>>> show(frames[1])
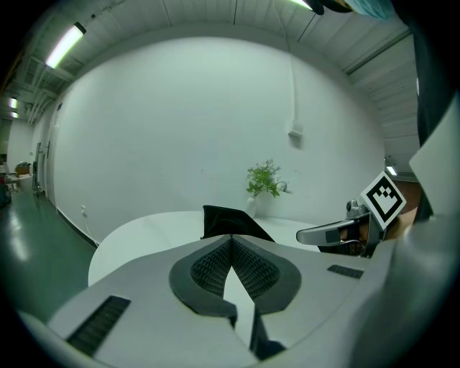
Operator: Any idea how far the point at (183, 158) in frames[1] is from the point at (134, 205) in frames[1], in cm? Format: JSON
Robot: {"result_cm": 49.6}
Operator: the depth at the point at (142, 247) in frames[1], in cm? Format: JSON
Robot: {"result_cm": 22.5}
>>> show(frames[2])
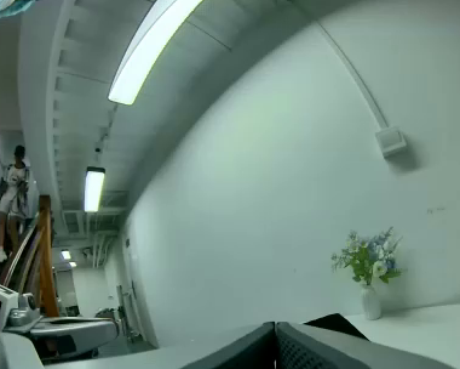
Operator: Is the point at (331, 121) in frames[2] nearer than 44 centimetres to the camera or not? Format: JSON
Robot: {"result": false}
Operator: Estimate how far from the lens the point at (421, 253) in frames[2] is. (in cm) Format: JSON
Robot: {"result_cm": 36.1}
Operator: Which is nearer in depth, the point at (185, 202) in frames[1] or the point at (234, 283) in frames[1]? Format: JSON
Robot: {"result": "point at (234, 283) in frames[1]"}
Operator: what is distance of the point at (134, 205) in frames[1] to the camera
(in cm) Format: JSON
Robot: {"result_cm": 60.2}
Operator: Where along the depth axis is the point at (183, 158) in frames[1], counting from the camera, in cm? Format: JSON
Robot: {"result_cm": 60.2}
